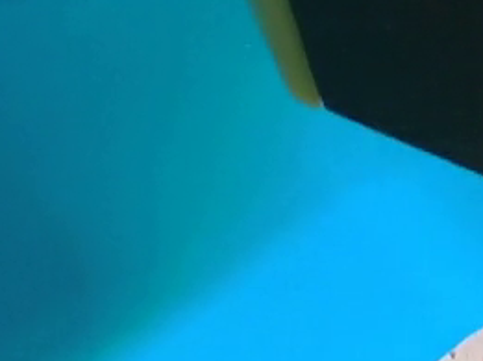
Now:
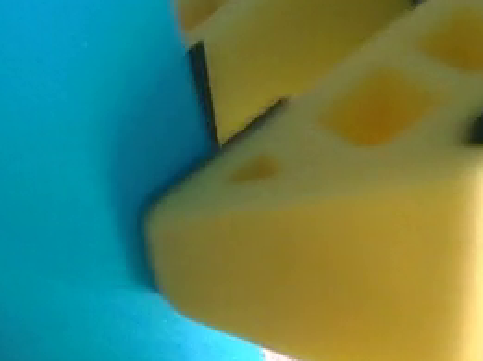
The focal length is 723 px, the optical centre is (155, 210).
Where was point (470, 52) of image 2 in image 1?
out of view
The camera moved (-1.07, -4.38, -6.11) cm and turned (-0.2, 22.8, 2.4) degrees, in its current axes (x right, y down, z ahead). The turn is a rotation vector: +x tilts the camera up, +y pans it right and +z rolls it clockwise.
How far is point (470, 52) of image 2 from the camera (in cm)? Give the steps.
In image 1: out of view, so can't triangulate
Estimated depth: about 7.6 cm
